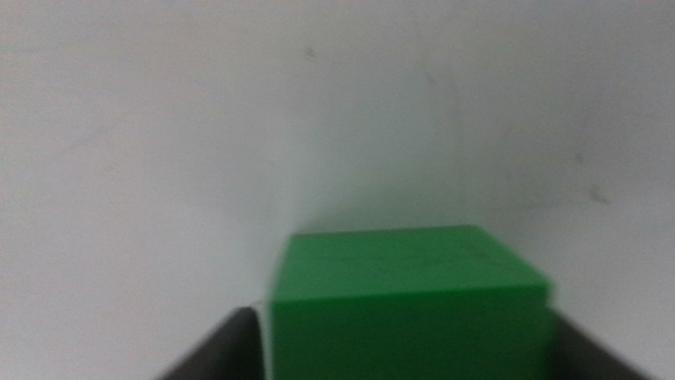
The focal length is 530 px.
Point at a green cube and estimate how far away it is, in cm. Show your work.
Location: (411, 317)
Opposite edges: (272, 322), (552, 322)
Apparent span = 552 - 272 = 280 px
True span ~ 5.3 cm
Depth = focal length * true span / apparent span = 530 * 5.3 / 280 = 10.0 cm
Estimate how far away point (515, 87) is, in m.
0.136
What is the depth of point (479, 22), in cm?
13.3
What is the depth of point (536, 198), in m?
0.142
